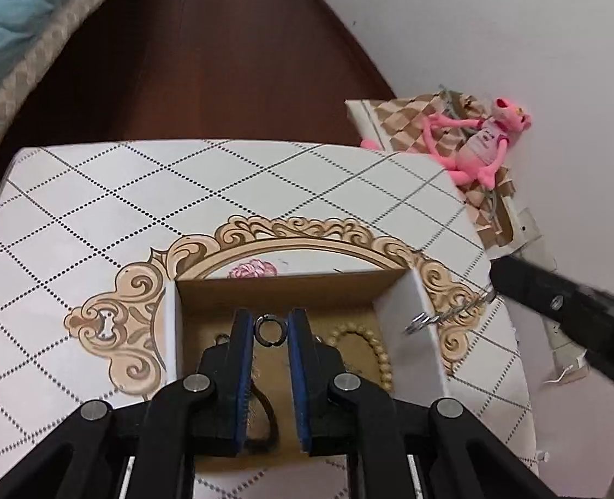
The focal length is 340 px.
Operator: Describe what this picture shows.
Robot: A black two-fingered gripper holds a small ring above an open box containing beads and other items, on a white table with an ornate printed pattern, with a pink toy lying in the background.
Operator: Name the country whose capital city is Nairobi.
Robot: Kenya
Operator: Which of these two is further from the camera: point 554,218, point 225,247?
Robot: point 554,218
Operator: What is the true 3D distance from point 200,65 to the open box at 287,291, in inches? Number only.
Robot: 49
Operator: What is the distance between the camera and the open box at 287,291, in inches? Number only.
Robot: 9
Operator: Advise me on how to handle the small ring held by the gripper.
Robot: Grip it lightly by its band so that it doesn't bend or slip out.
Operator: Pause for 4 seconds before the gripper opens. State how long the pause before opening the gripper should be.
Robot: 4 seconds
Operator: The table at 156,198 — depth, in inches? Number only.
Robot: 12
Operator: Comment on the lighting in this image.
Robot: Soft, fairly even indoor light
